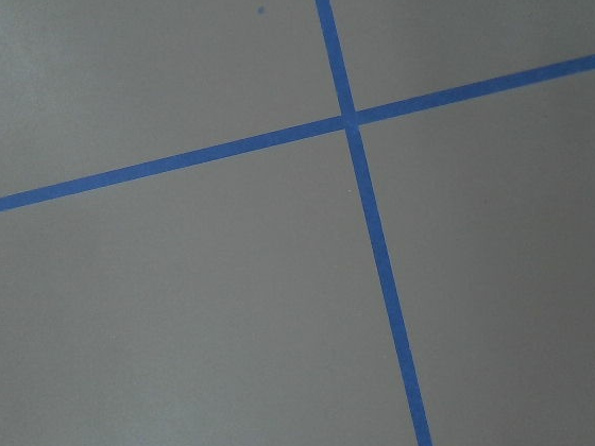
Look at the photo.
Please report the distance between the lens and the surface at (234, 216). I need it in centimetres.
36.1
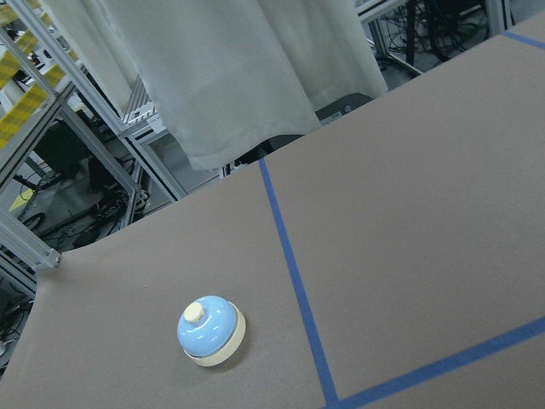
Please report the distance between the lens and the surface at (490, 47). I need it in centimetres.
60.8
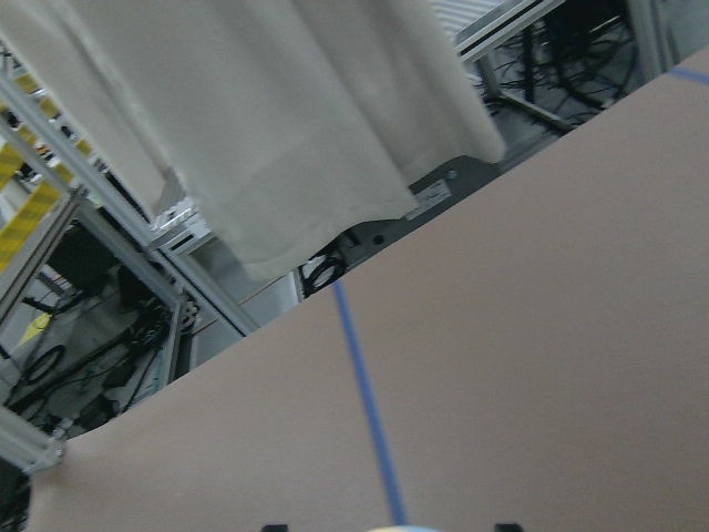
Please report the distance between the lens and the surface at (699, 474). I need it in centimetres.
27.3
